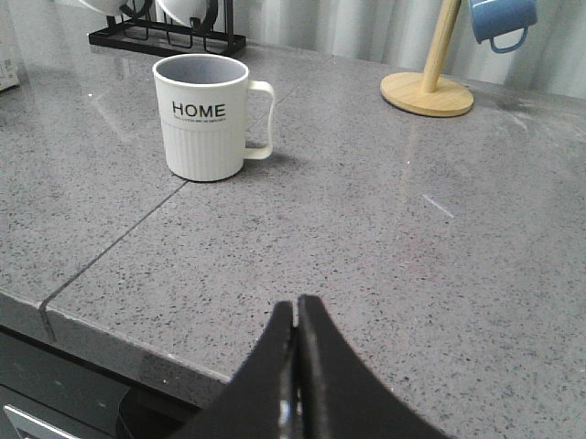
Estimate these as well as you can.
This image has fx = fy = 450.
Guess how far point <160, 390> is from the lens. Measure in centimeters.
29.4 centimetres.
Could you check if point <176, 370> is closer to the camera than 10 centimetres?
No.
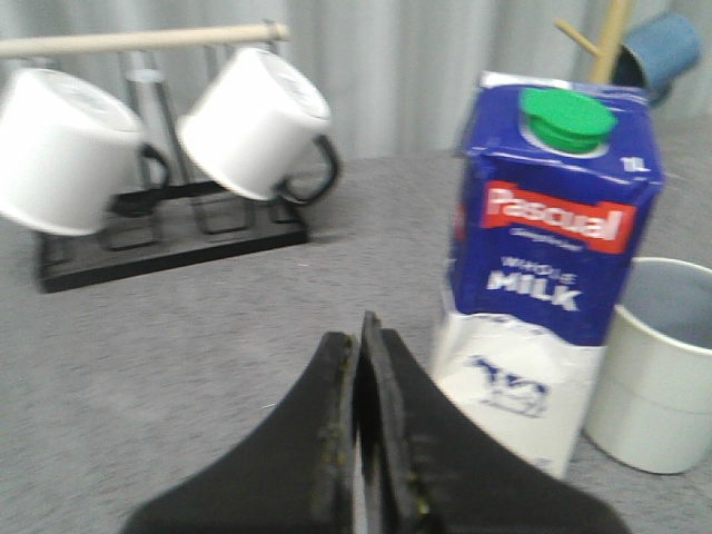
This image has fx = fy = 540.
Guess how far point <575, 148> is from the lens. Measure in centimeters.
20.8 centimetres.
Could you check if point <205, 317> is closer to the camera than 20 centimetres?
No.
